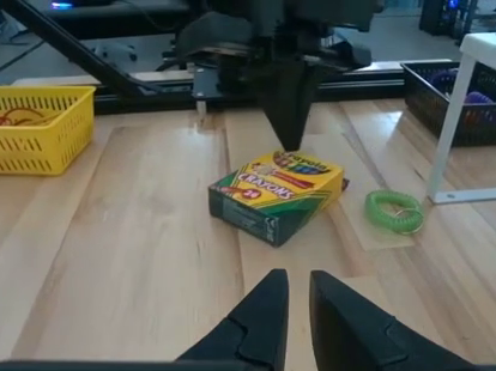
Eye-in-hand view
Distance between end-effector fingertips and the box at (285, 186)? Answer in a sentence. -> From the fingertips, the distance to the box at (285, 186) comes to 21.1 centimeters.
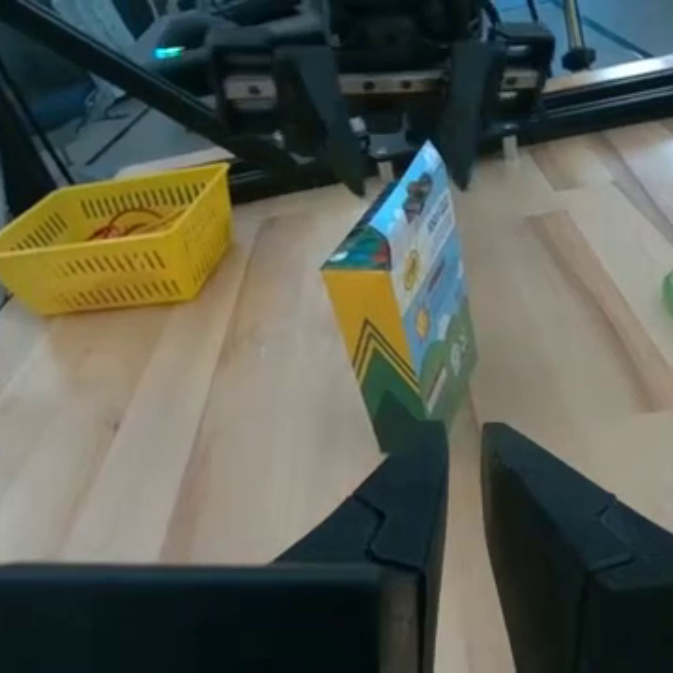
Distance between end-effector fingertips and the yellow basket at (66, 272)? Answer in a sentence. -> From the fingertips, the distance to the yellow basket comes to 37.9 centimeters.
